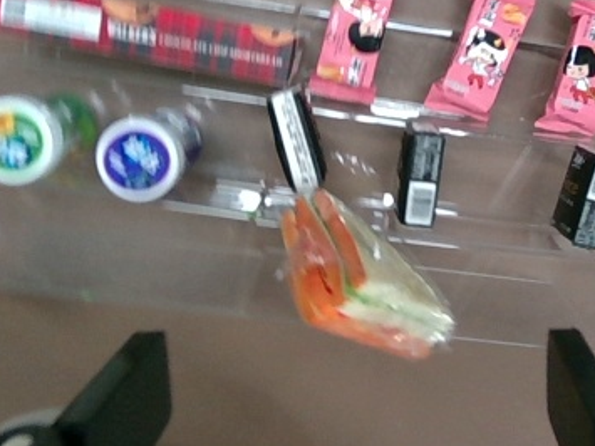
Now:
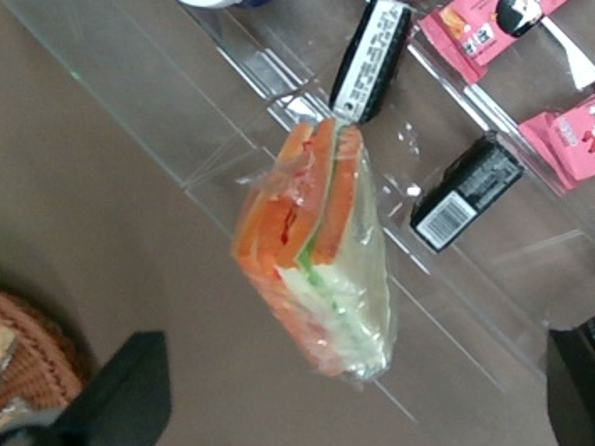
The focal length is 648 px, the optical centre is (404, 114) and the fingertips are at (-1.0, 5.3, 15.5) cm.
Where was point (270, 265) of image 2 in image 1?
[332, 311]
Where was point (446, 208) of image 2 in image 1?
[415, 195]
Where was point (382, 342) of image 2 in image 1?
[439, 308]
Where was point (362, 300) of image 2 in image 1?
[404, 291]
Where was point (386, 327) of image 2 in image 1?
[434, 298]
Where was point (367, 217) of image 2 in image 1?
[368, 238]
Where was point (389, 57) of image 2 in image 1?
[307, 129]
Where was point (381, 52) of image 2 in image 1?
[299, 131]
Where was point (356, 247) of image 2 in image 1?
[374, 262]
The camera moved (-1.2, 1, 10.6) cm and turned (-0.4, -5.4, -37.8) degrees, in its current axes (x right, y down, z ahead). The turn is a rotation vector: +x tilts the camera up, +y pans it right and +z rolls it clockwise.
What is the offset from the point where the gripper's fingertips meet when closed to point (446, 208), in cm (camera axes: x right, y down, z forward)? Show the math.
Same point in image 1: (415, 195)
Lens distortion: small
Without the rotation = (415, 195) rotated by (0.4, 5.4, 37.8) degrees = (421, 200)
Disparity in x = 421 - 446 = -25 px
Pixels from centre = 421 - 404 = 17 px
Depth = (focal length * move right - pixels from centre * move ahead) / disparity = (648 * (-1.2) - 17 * 10.6) / (-25) = (-777.6 - 180.2) / (-25) = -957.8 / (-25) = 38.3 cm
Right of the camera = (x - centre x) * depth / focal length = (446 - 404) * 38.3 / 648 = 2.5 cm
Down from the camera = (y - centre y) * depth / focal length = (208 - 114) * 38.3 / 648 = 5.6 cm
Offset = (right, down, depth) - fingertips = (2.5, 5.6, 38.3) - (-1.0, 5.3, 15.5) = (3.5, 0.3, 22.8) cm
Is that point where the fingertips would close? no
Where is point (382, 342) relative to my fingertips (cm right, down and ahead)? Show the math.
Same point in image 1: (439, 308)
Lens distortion: small
Without the rotation = (439, 308) rotated by (0.4, 5.4, 37.8) degrees = (371, 304)
Disparity in y = 304 - 342 = -38 px
Pixels from centre = 304 - 114 = 190 px
Depth = (focal length * move down - pixels from centre * move ahead) / disparity = (648 * 1 - 190 * 10.6) / (-38) = (648 - 2014) / (-38) = -1366 / (-38) = 35.9 cm
Right of the camera = (x - centre x) * depth / focal length = (382 - 404) * 35.9 / 648 = -1.2 cm
Down from the camera = (y - centre y) * depth / focal length = (342 - 114) * 35.9 / 648 = 12.6 cm
Offset = (right, down, depth) - fingertips = (-1.2, 12.6, 35.9) - (-1.0, 5.3, 15.5) = (-0.2, 7.3, 20.4) cm
Is that point where the fingertips would close? no
